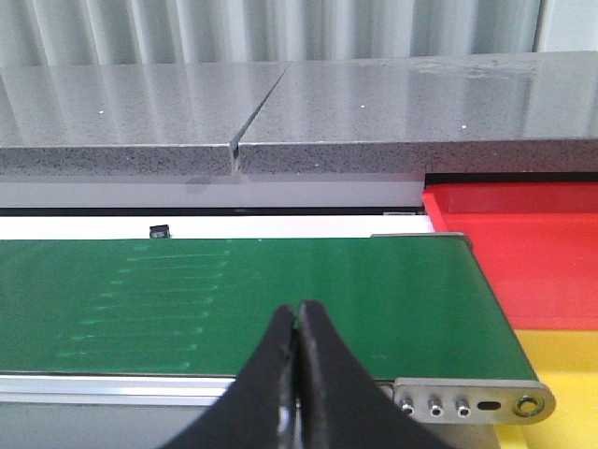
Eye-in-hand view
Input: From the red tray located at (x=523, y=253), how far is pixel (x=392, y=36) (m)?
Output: 0.691 m.
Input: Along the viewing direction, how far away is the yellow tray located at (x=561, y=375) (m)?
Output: 0.324 m.
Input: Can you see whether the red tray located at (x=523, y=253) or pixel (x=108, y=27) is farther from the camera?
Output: Pixel (x=108, y=27).
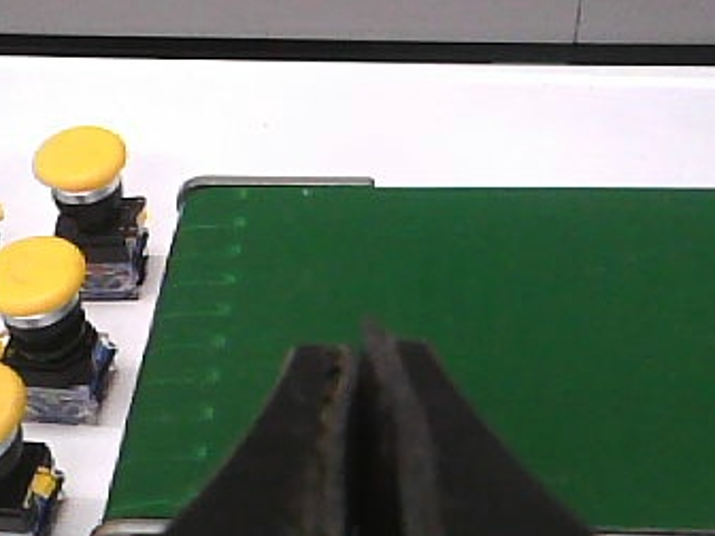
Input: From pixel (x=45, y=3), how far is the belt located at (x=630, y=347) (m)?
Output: 0.403 m.
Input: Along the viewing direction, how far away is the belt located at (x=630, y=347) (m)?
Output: 0.358 m.
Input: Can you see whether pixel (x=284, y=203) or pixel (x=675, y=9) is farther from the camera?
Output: Pixel (x=675, y=9).
